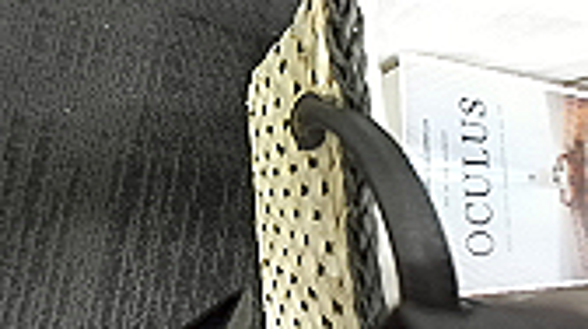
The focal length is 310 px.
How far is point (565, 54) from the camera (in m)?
0.26
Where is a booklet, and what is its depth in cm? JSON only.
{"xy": [488, 127], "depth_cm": 24.8}
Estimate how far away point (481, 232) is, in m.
0.23
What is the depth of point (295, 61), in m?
0.17
